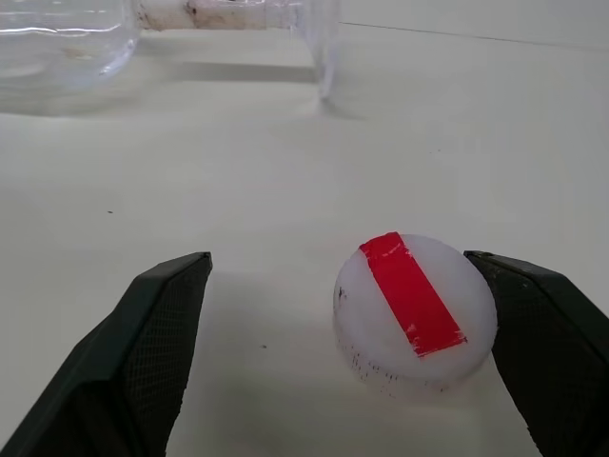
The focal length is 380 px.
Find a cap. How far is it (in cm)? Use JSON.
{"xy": [416, 312], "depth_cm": 7.8}
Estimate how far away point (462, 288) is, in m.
0.081
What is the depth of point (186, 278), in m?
0.080
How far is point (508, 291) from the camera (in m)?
0.078
